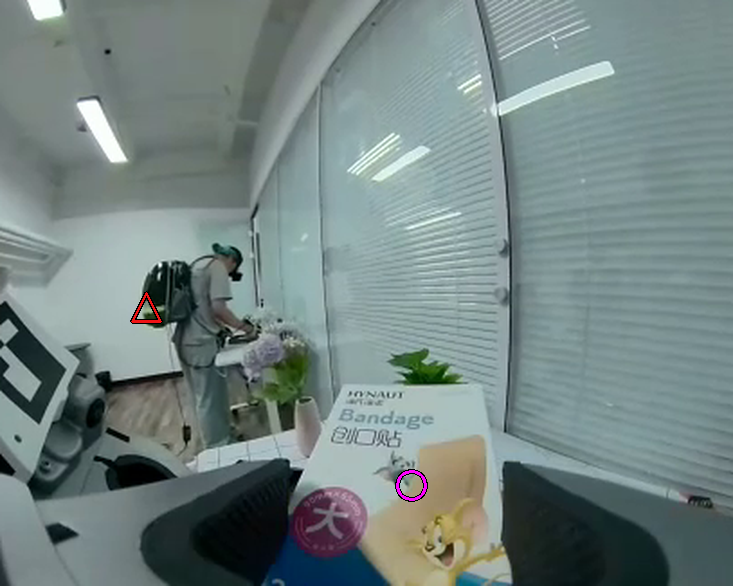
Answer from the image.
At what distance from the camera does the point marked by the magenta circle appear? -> Its depth is about 0.085m.
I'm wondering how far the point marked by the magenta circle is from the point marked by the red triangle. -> It comes to 2.008m.
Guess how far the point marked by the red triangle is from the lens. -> About 1.510m.
